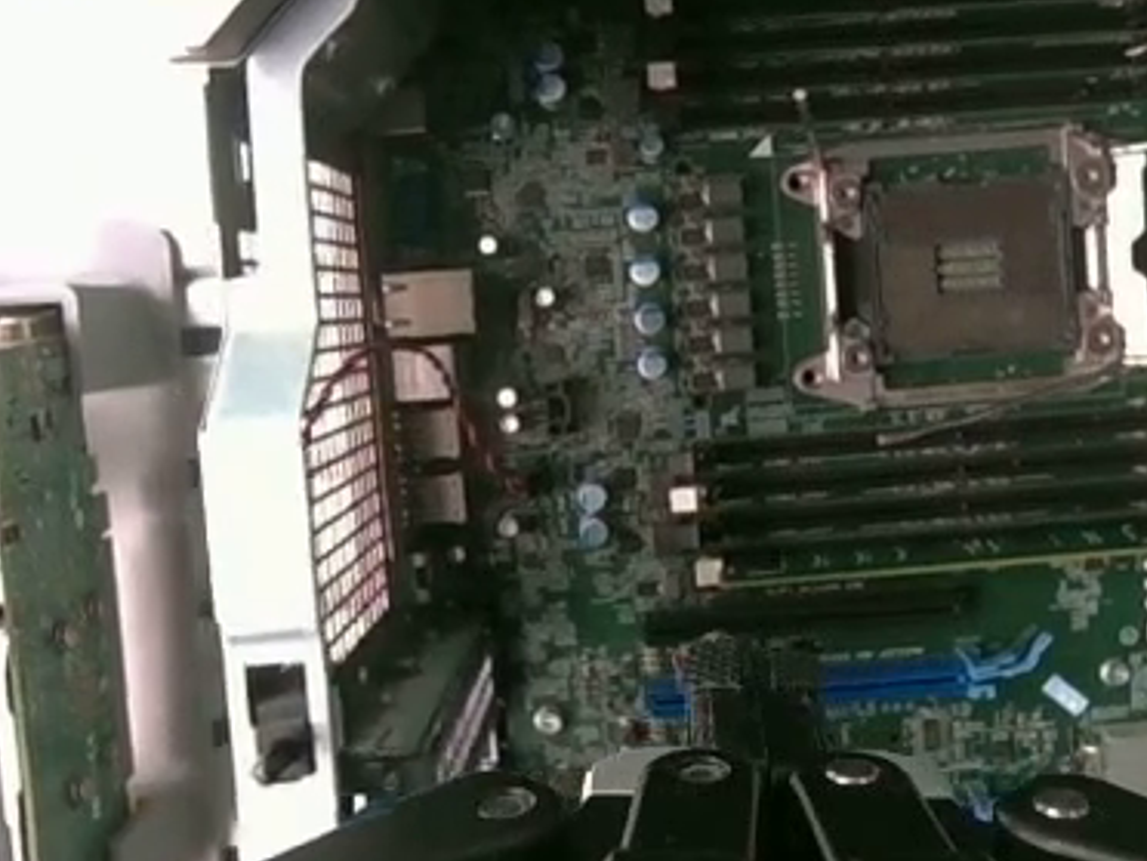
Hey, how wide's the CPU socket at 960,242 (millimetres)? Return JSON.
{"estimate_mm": 80}

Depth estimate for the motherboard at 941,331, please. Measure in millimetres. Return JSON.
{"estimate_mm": 346}

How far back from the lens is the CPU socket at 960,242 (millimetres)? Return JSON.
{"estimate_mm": 346}

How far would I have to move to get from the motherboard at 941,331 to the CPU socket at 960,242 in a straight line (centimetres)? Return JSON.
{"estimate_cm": 2.6}

